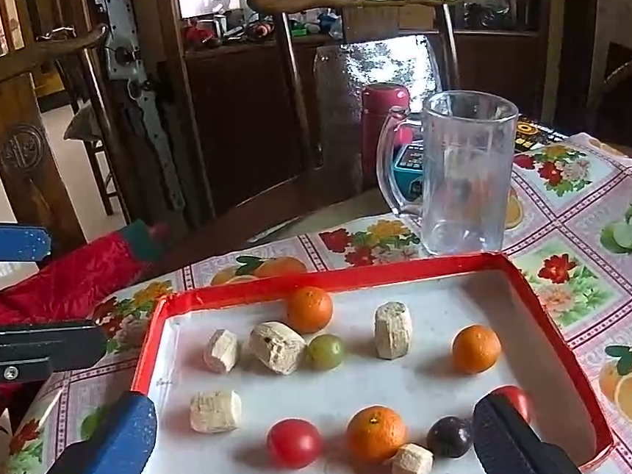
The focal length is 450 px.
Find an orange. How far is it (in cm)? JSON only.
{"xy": [375, 432], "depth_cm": 25.0}
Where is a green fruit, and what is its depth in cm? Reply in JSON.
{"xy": [326, 349], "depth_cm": 31.5}
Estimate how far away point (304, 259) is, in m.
0.436
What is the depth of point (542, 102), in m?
1.496
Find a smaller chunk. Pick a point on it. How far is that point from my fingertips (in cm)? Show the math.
Where the fingertips would meet: pixel (315, 397), depth: about 12.9 cm
Smaller chunk: pixel (216, 411), depth: about 27.6 cm
Ahead = object depth - fingertip depth = 27.6 - 12.9 = 14.7 cm
Right of the fingertips: about -6.2 cm
Down from the fingertips: about 5.2 cm
Straight-line distance = sqrt(ahead^2 + right^2 + down^2) = sqrt(14.7^2 + (-6.2)^2 + 5.2^2) = 16.8 cm
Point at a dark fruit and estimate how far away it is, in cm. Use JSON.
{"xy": [448, 439], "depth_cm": 24.8}
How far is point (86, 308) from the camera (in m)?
0.705
